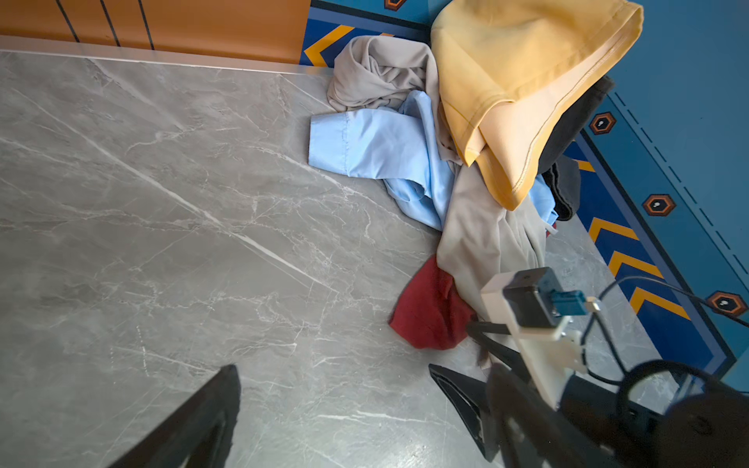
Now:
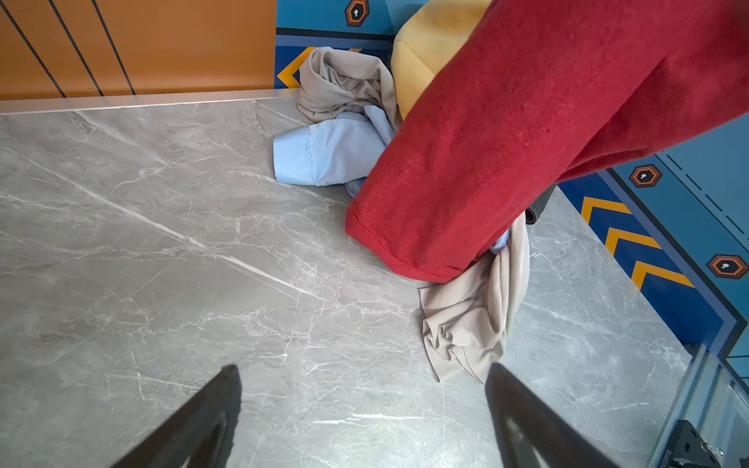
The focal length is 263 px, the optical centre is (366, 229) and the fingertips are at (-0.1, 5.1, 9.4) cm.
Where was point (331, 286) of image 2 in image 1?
[345, 279]
